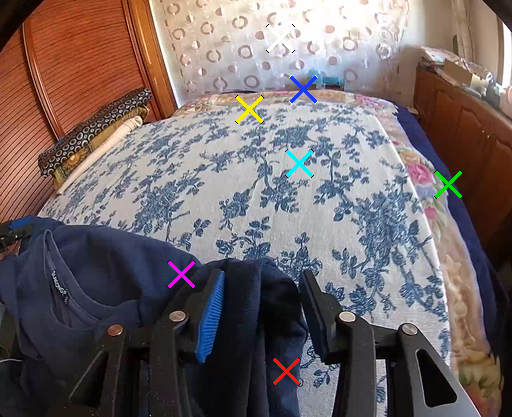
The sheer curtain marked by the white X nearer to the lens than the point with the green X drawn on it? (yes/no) No
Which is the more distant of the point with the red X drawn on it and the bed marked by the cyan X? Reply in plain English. The bed marked by the cyan X is farther.
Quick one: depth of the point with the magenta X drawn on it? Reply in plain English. About 14.7 cm from the camera.
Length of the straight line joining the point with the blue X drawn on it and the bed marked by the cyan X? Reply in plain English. Just about 195.2 cm.
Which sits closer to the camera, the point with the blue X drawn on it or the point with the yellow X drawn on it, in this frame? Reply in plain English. That would be the point with the yellow X drawn on it.
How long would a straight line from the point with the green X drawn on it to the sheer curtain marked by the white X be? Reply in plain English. Best guess: 178.7 cm.
